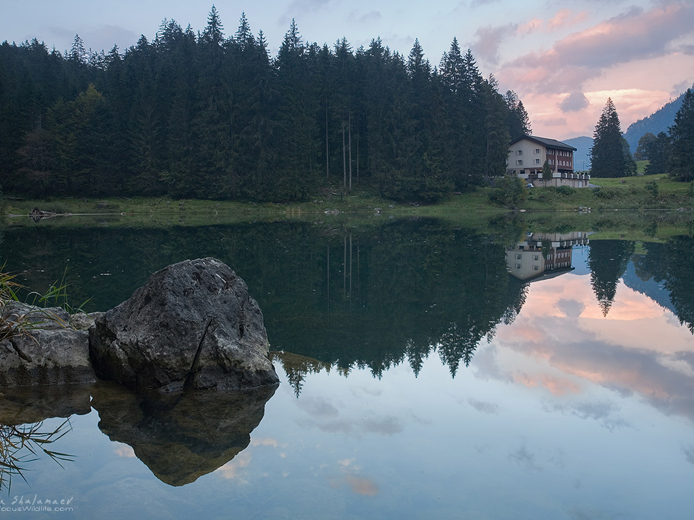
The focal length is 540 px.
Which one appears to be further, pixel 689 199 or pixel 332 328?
pixel 689 199

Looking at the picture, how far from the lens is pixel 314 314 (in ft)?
38.9

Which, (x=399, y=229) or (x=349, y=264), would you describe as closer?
(x=349, y=264)

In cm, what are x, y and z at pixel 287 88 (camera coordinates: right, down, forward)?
(-694, -2019, 6349)

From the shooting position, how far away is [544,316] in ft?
38.7

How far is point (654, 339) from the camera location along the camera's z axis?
9.72 meters

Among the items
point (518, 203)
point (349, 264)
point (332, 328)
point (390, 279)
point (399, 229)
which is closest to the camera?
point (332, 328)

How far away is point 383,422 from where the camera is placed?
245 inches

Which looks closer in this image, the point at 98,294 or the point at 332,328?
the point at 332,328

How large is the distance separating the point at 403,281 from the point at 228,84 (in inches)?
1999

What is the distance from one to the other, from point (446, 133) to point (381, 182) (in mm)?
9847

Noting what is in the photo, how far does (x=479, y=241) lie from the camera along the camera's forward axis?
26863mm

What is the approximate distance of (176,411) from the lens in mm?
6524

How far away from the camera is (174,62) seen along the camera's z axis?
68632 mm

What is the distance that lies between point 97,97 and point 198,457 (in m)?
73.9

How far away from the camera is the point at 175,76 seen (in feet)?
218

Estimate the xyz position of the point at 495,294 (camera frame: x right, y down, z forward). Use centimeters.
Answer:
(387, 91, 1400)

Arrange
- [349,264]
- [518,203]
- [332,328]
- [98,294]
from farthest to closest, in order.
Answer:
1. [518,203]
2. [349,264]
3. [98,294]
4. [332,328]

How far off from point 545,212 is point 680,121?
31923 millimetres

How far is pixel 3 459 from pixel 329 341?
17.8 feet

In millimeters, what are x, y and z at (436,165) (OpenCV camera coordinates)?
(9731, -10327, 58861)

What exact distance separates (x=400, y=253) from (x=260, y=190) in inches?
1489

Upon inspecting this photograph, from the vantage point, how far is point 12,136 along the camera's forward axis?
63.0 meters
